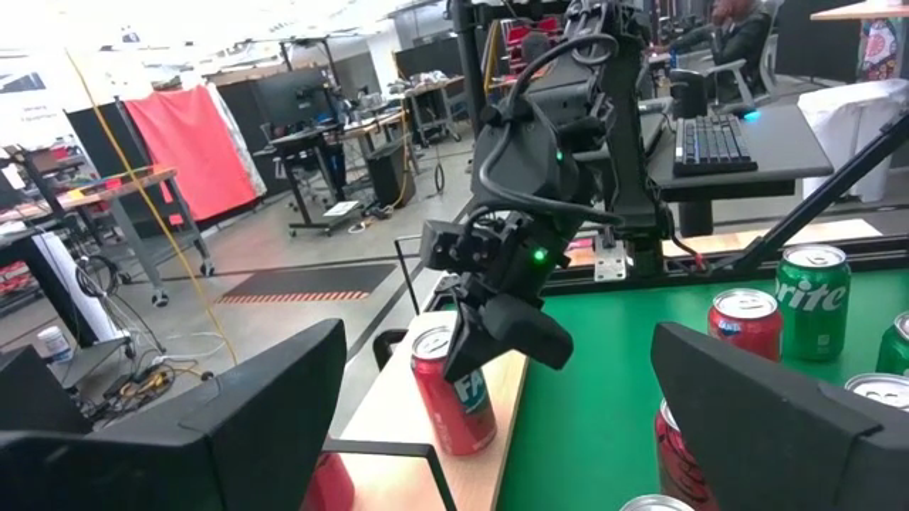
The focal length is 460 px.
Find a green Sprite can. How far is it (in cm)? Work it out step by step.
Position in the image: (813, 271)
Opposite edges: (813, 244), (813, 359)
Size in the image = 359 - 244 = 115 px
Real size ≈ 13.1 cm
Distance from the camera = focal length × real size / size in the image = 460 × 13.1 / 115 = 52.4 cm
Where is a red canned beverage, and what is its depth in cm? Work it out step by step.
Position in the image: (459, 406)
Opposite edges: (431, 329), (477, 451)
Size in the image = √((477 - 431)² + (451 - 329)²) = 130 px
Real size ≈ 13.1 cm
Distance from the camera = focal length × real size / size in the image = 460 × 13.1 / 130 = 46.4 cm
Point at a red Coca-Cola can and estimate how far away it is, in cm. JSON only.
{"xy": [330, 490], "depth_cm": 40.9}
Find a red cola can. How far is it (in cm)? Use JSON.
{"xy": [683, 484], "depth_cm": 34.9}
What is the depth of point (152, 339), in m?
3.123
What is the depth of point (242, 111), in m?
5.276
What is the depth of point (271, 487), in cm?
7.3
